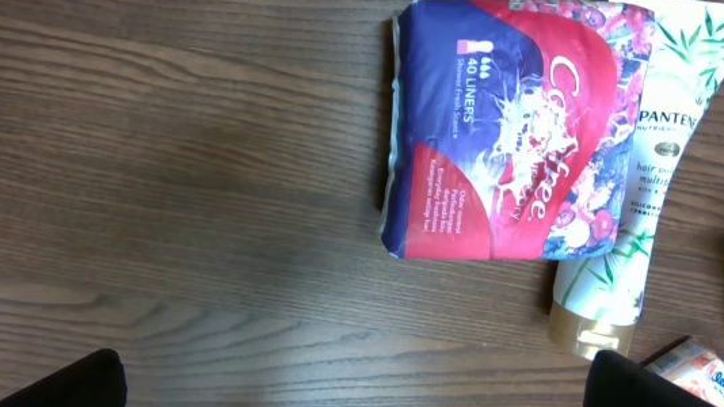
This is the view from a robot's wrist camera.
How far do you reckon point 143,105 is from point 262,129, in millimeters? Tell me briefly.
Somewhere around 72 mm.

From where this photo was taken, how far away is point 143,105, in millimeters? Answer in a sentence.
It's about 260 mm away.

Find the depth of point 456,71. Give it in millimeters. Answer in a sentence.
Point 456,71 sits about 215 mm away.

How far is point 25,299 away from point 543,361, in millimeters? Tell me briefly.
approx 362 mm

